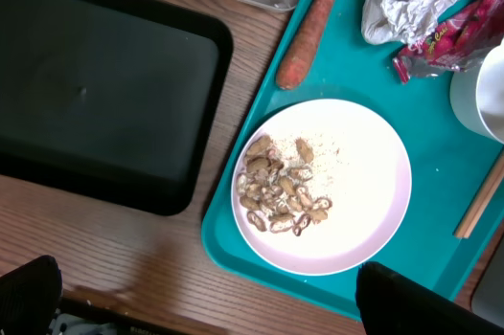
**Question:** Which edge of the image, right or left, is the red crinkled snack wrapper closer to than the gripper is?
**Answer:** right

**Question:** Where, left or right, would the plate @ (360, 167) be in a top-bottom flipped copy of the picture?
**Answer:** right

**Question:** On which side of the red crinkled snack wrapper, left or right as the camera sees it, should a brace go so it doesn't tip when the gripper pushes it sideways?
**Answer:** right

